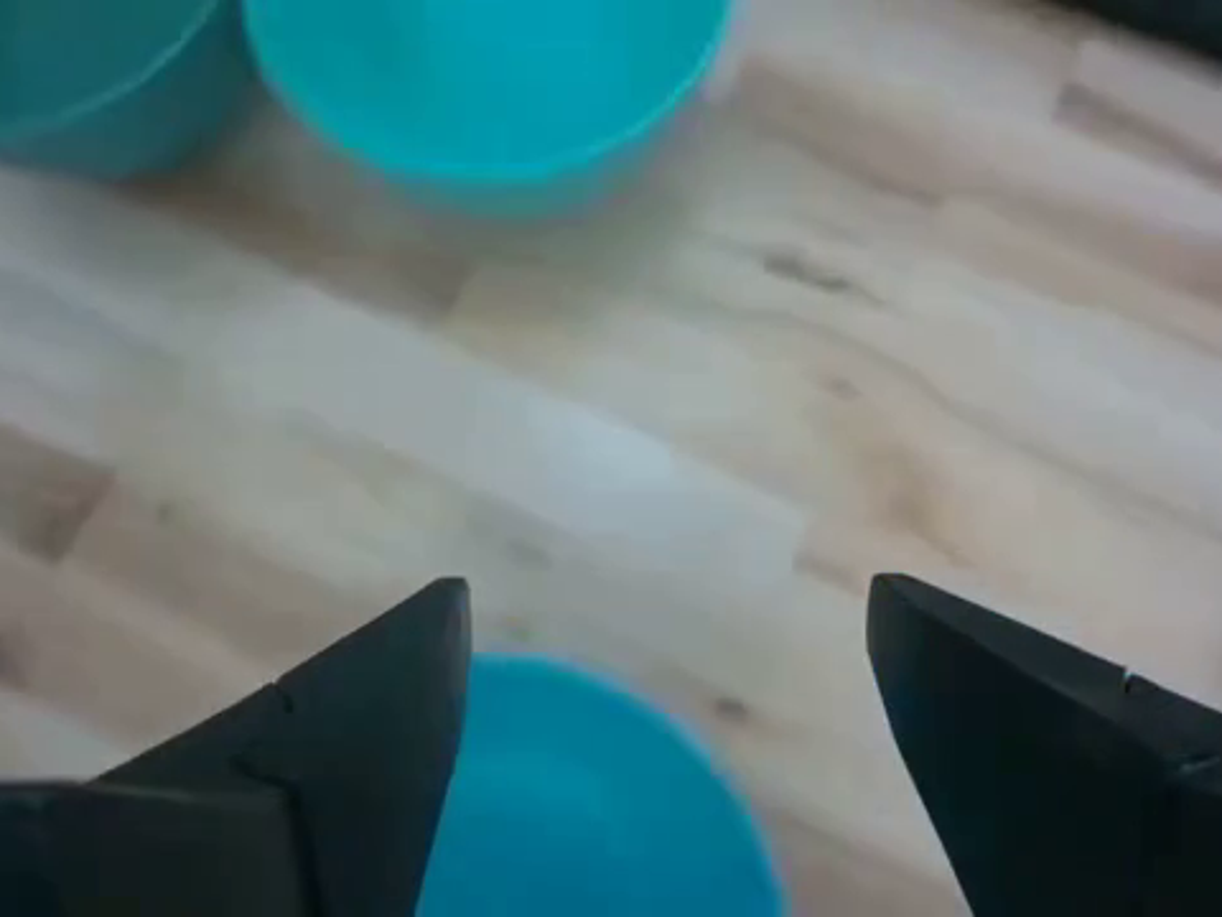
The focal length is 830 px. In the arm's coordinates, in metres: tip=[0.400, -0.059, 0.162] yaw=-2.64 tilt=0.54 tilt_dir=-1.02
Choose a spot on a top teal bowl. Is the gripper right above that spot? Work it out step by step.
Top teal bowl: pixel (490, 98)
Going straight down, the gripper lands at: (638, 606)
Offset right in the image ≈ -0.056 m
Offset up in the image ≈ 0.193 m
Image right, in the arm's axes = (cos(yaw), sin(yaw)) = (cos(-2.64), sin(-2.64)) = (-0.877, -0.481)
Image up, in the arm's axes = (-sin(yaw), cos(yaw)) = (0.481, -0.877)
Move = offset right * image right + offset up * image up = -0.056 * (-0.877, -0.481) + 0.193 * (0.481, -0.877) = (0.142, -0.142) m
Goal = tip + move = (0.400, -0.059) + (0.142, -0.142) = (0.542, -0.201) m
Distance to move = sqrt(0.142^2 + (-0.142)^2) = 0.201 m
Lined up (within 0.02 m)? 0.201 >= 0.02, so no
